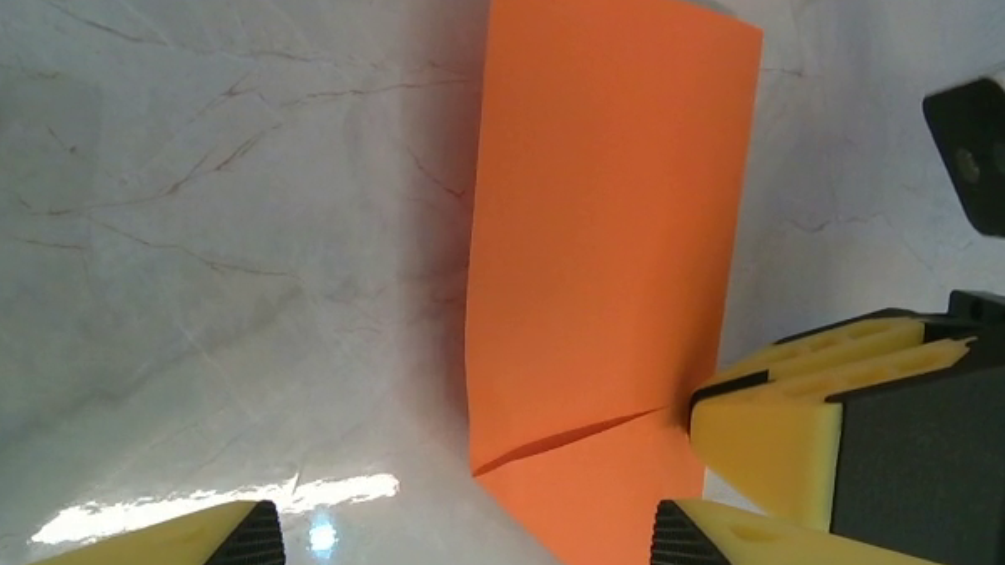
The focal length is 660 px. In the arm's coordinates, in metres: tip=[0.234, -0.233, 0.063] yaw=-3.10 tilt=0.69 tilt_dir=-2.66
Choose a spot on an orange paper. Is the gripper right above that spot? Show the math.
Orange paper: at (616, 111)
Spot straight below the gripper: (323, 430)
Offset right in the picture ≈ 0.072 m
Offset up in the picture ≈ 0.063 m
Picture right, in the arm's axes = (cos(yaw), sin(yaw)) = (cos(-3.10), sin(-3.10)) = (-0.999, -0.042)
Picture up, in the arm's axes = (-sin(yaw), cos(yaw)) = (0.042, -0.999)
Move = offset right × picture right + offset up × picture up = 0.072 × (-0.999, -0.042) + 0.063 × (0.042, -0.999) = (-0.069, -0.066) m
Target = tip + move = (0.234, -0.233) + (-0.069, -0.066) = (0.165, -0.299) m
Distance to move = √((-0.069)² + (-0.066)²) = 0.095 m
Lined up (within 0.02 m)? 0.095 ≥ 0.02, so no
